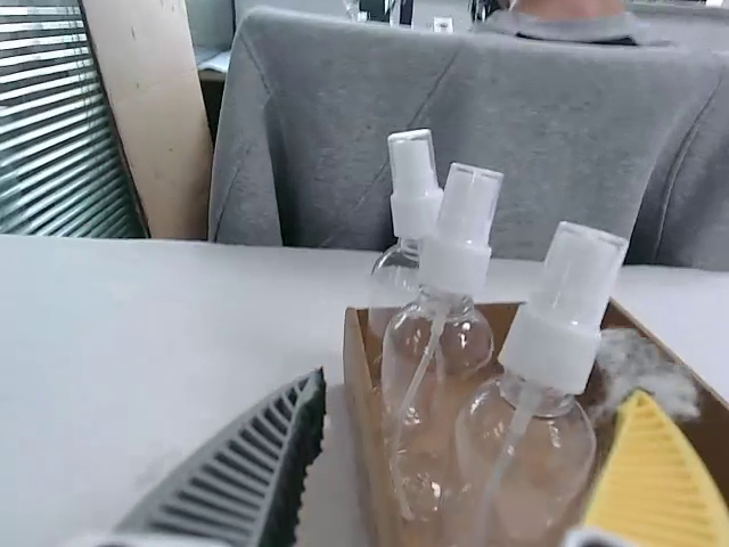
Q1. i need the depth for the spot at (376, 59)
Report lengths in centimeters. A rough figure will do. Answer in JSON.
A1. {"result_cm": 39}

Q2. For the spot at (392, 121) and the spot at (655, 19), whose distance to the camera is larger? Answer in JSON.
A2. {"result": "spot at (655, 19)"}

Q3. The spot at (21, 472) is how far from the camera in centimeters? A rough figure will do. Answer in JSON.
A3. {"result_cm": 23}

Q4. Please report the distance between the lens and the spot at (181, 251). Report lengths in centimeters. A rough figure will do. Answer in JSON.
A4. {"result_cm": 44}

Q5. For the spot at (574, 304) and the spot at (347, 185), which is farther from the camera? Answer in JSON.
A5. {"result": "spot at (347, 185)"}

Q6. How far do you reckon the spot at (392, 121) is from the spot at (574, 304) in centimeters? A rough figure will do. Answer in JSON.
A6. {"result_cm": 30}

